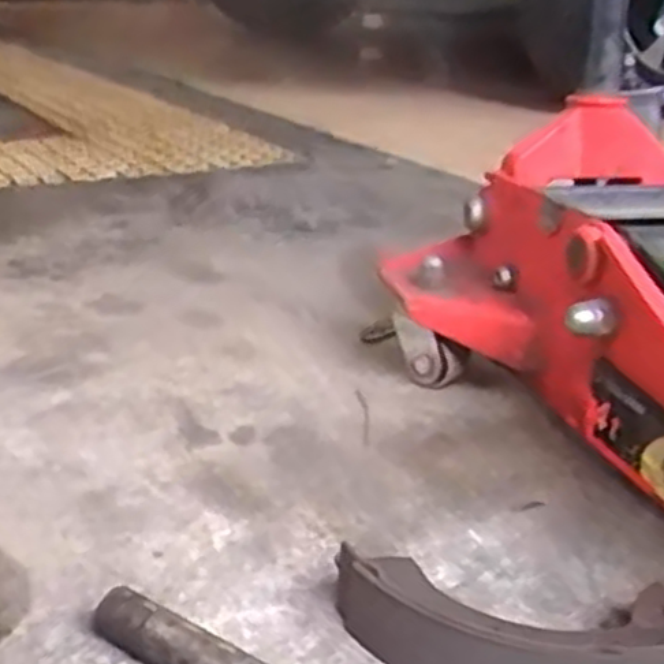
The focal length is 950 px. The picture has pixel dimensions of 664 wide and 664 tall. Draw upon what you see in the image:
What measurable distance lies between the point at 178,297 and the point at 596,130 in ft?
1.26

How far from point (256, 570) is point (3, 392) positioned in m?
0.28

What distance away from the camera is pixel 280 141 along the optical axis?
158.1 centimetres

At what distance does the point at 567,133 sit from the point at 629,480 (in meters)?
0.29

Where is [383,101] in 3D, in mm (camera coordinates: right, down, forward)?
(135, -608, 2567)

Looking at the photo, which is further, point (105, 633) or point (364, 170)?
point (364, 170)

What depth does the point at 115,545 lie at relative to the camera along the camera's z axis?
0.52 meters

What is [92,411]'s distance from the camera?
0.66m

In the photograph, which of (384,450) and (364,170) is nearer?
(384,450)

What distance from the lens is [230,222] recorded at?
1169 millimetres

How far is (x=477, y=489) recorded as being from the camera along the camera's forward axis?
0.58 m

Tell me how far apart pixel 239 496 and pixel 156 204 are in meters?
0.74

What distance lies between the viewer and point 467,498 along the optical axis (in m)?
0.57

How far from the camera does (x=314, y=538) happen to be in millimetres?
532

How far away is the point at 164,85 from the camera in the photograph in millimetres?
2121

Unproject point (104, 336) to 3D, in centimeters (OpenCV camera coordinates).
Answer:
(-18.8, 0.4, 78.3)

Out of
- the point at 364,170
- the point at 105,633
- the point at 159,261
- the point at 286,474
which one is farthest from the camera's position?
the point at 364,170

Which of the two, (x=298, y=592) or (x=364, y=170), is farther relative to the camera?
(x=364, y=170)

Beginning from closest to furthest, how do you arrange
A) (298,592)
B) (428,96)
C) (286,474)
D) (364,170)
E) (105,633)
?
(105,633) < (298,592) < (286,474) < (364,170) < (428,96)

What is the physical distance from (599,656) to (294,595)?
0.518ft

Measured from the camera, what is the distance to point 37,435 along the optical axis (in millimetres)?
620

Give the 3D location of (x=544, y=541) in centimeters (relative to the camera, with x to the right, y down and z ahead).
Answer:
(12.0, 11.9, 53.6)

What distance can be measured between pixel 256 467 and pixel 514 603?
0.19m
